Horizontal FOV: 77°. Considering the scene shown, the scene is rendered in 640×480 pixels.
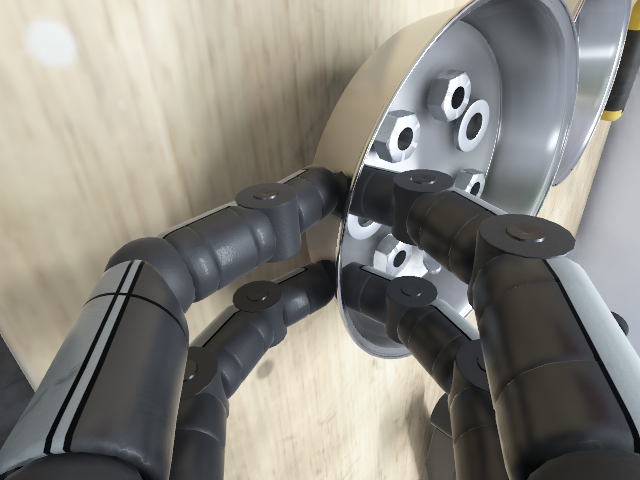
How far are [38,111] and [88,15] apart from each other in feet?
0.092

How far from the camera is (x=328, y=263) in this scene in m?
0.133

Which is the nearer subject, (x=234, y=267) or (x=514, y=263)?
(x=514, y=263)

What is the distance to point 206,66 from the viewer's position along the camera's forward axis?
0.131 metres

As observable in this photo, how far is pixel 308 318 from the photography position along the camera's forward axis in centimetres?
21.6

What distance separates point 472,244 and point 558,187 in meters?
0.478

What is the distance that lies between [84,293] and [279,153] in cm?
8.7

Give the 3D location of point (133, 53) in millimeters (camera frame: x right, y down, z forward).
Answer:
(-53, -53, 114)

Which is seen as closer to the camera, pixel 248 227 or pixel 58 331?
pixel 248 227

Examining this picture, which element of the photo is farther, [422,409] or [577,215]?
[577,215]

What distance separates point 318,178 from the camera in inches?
4.52

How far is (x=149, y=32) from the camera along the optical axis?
0.115 m

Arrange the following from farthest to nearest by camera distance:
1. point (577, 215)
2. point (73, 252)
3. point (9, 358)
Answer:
point (9, 358) → point (577, 215) → point (73, 252)

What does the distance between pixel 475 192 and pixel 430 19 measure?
0.099 metres

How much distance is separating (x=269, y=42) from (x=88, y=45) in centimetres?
6.0

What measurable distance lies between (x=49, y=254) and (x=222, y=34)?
87 millimetres

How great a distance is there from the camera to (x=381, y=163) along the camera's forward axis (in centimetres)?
16.0

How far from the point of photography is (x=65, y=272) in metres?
0.121

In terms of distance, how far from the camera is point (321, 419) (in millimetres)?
263

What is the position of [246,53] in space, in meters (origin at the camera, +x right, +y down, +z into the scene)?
(-0.025, -0.065, 0.139)

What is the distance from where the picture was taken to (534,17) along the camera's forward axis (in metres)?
0.148

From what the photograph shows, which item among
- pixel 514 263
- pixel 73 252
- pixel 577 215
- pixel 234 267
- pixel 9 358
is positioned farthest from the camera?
pixel 9 358

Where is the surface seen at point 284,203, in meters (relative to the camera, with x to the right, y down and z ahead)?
(-0.009, -0.009, 0.099)
